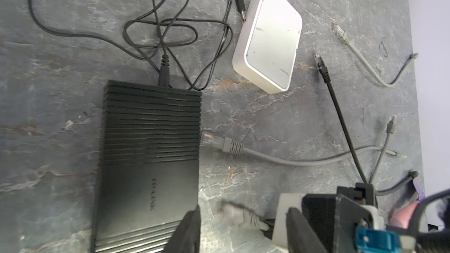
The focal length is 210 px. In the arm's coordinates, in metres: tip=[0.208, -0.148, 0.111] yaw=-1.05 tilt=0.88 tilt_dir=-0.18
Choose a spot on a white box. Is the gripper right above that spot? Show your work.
White box: at (264, 55)
Where the gripper would land: (174, 193)
Offset right in the image ≈ 0.092 m
Offset up in the image ≈ 0.117 m
Image right, in the arm's axes = (cos(yaw), sin(yaw)) = (cos(-1.05), sin(-1.05)) = (0.498, -0.867)
Image up, in the arm's axes = (-sin(yaw), cos(yaw)) = (0.867, 0.498)
Move = offset right * image right + offset up * image up = 0.092 * (0.498, -0.867) + 0.117 * (0.867, 0.498) = (0.147, -0.021) m
New position = tip + move = (0.208, -0.148) + (0.147, -0.021) = (0.355, -0.169) m
Length of the move = sqrt(0.147^2 + (-0.021)^2) = 0.148 m
Lined up (within 0.02 m)? 0.148 >= 0.02, so no
